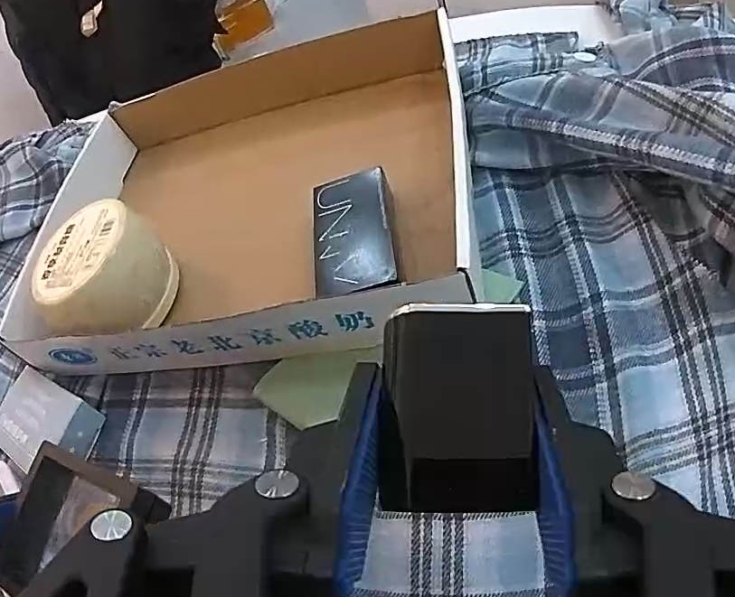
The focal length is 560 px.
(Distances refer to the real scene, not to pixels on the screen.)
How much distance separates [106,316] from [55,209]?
108 mm

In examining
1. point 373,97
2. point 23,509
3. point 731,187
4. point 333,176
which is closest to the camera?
point 731,187

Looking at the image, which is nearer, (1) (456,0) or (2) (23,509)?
(2) (23,509)

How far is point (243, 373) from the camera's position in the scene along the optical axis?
239mm

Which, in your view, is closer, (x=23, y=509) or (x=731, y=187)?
(x=731, y=187)

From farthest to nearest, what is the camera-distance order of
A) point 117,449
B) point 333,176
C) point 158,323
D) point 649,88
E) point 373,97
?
point 373,97 → point 333,176 → point 158,323 → point 117,449 → point 649,88

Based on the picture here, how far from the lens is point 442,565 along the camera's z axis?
168 millimetres

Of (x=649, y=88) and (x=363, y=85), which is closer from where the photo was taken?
(x=649, y=88)

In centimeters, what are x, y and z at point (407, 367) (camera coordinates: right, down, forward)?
(0.7, 1.3, 10.3)

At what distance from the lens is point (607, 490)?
0.07 m

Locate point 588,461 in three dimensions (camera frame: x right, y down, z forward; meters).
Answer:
(0.036, 0.028, 0.085)

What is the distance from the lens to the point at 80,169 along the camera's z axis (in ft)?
1.04

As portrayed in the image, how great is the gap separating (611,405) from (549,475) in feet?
0.36

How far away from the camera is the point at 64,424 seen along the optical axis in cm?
22.5

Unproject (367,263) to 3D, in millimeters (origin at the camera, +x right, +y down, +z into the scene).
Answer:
(0, -14, 219)

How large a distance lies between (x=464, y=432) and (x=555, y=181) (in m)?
0.18

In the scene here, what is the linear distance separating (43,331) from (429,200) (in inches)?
8.59

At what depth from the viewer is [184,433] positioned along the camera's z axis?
23.0 centimetres

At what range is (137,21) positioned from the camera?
125.8 centimetres

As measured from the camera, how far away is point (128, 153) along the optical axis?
0.36 metres

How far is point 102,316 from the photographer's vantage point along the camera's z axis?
0.774 feet

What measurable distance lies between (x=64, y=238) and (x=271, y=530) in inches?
9.43
